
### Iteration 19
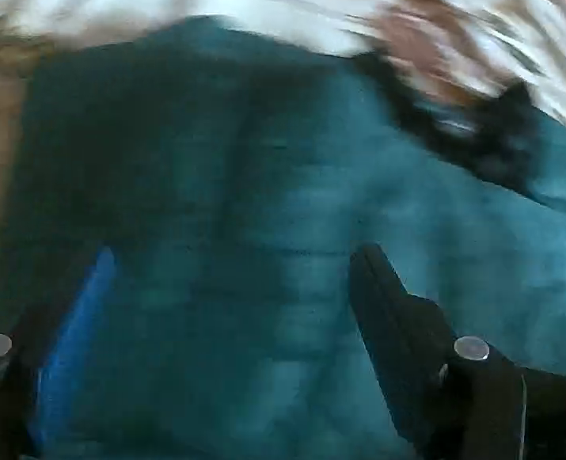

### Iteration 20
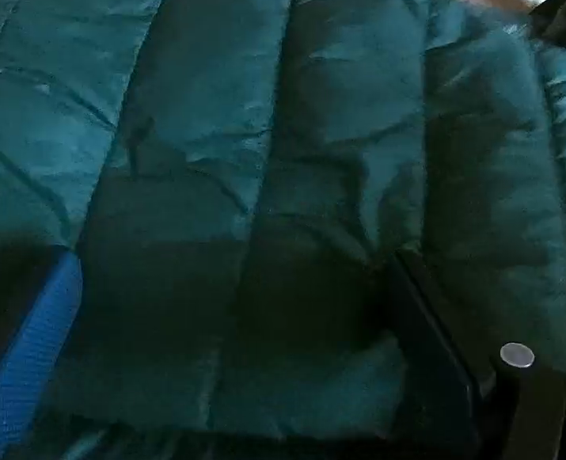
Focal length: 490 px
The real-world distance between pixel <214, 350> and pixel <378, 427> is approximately 4.7 cm.
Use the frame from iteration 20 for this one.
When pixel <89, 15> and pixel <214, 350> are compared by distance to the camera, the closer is pixel <214, 350>.
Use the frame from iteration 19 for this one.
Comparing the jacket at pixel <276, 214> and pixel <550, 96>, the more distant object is pixel <550, 96>.
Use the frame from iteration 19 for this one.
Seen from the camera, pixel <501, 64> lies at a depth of 41.3 cm.
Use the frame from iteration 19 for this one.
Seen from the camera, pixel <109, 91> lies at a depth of 22.7 cm.
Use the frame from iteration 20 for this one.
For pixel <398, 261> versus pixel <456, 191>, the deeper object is pixel <456, 191>.
